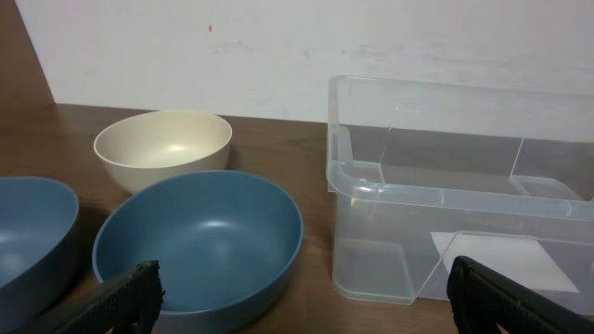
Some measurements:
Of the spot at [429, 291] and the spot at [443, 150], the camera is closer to the spot at [429, 291].
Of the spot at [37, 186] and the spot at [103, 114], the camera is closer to the spot at [37, 186].
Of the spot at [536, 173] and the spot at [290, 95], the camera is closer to the spot at [536, 173].
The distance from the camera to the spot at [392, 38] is 50.7 centimeters.
